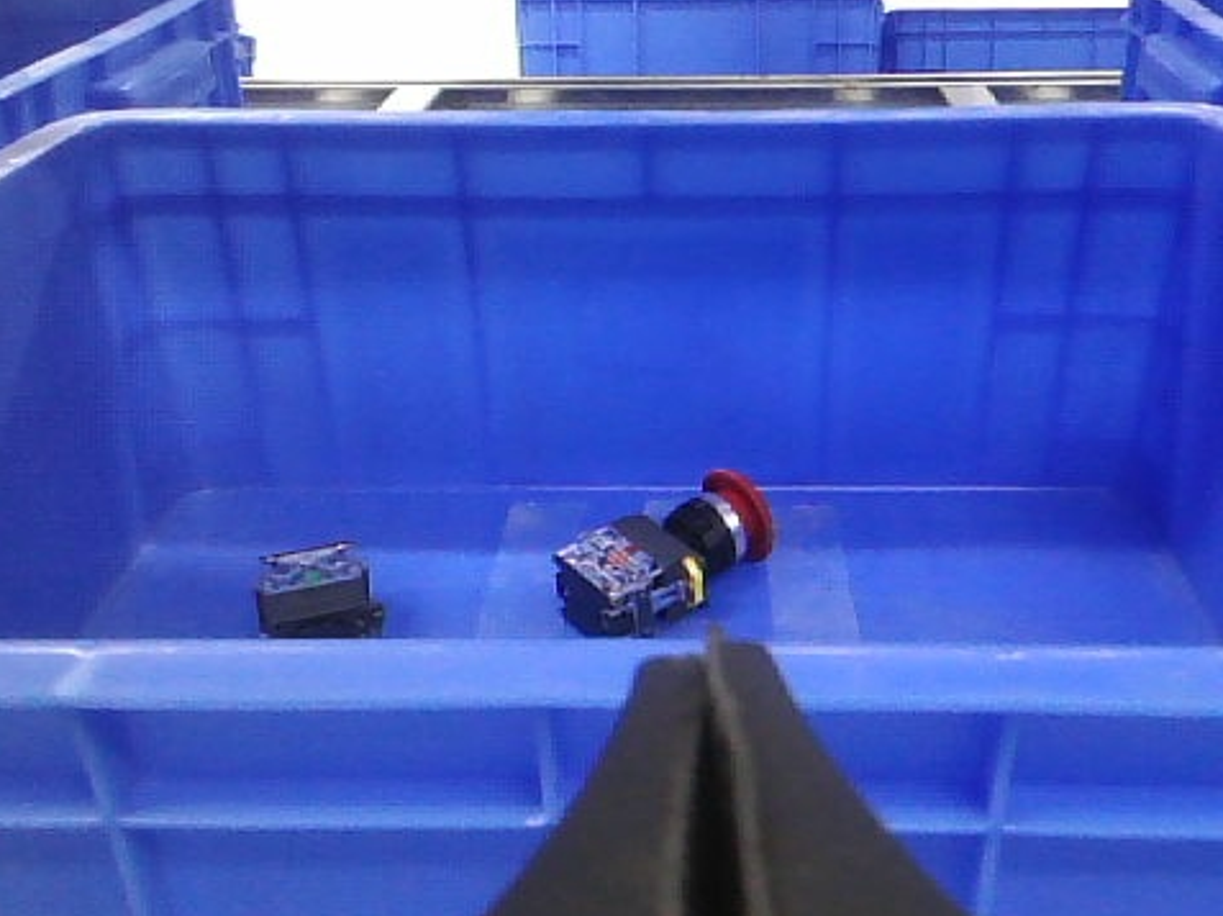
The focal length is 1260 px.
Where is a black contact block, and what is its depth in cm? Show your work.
Pixel: (319, 586)
Endpoints: (257, 590), (370, 590)
Size in pixels = 370 - 257 = 113 px
True size ≈ 3.7 cm
Depth = focal length · true size / size in pixels = 1260 · 3.7 / 113 = 41.3 cm
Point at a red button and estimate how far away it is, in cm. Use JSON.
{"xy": [670, 545], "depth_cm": 45.4}
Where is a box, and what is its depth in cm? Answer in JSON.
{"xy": [434, 681], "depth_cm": 18.3}
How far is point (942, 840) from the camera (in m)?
0.203
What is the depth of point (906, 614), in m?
0.462
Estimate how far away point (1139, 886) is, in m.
0.207
